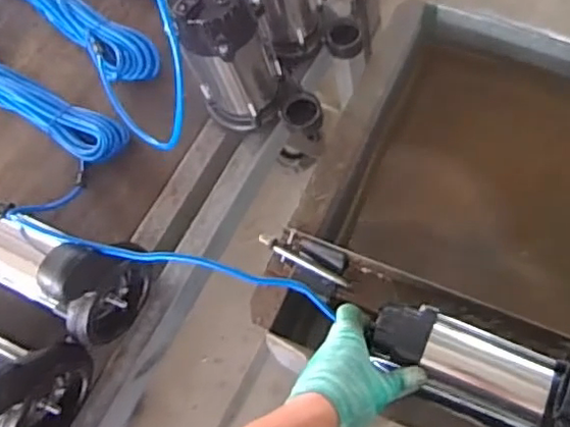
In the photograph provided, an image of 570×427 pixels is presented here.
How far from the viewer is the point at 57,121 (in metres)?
0.870

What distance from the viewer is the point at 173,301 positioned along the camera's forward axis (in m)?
0.798

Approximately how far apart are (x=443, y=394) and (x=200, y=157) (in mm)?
453

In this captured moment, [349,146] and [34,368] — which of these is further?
[349,146]

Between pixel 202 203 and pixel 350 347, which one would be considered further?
pixel 202 203

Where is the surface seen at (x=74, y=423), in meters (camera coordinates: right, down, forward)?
(-0.235, 0.240, 0.758)

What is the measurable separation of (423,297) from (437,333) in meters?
0.088

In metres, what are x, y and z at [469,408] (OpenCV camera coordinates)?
(0.189, 0.198, 0.602)

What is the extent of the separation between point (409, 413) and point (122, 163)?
505mm

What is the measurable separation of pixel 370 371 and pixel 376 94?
41.9 cm

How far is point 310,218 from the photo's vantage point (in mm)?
790

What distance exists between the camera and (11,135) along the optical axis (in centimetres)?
90.9

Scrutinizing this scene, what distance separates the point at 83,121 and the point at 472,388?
2.004 ft

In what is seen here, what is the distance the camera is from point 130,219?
860 mm

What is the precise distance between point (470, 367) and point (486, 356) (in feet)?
0.070

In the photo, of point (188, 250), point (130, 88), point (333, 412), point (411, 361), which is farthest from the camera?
point (130, 88)

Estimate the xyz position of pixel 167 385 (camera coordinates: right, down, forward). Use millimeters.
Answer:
(-275, 419, 1569)

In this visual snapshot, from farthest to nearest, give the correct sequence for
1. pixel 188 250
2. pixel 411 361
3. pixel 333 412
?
pixel 188 250
pixel 411 361
pixel 333 412

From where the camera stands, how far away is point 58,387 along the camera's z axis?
741 mm

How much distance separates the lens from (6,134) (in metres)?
0.913

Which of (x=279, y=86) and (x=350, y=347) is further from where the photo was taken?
(x=279, y=86)

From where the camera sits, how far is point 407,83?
3.086 feet

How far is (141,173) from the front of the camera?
0.871m
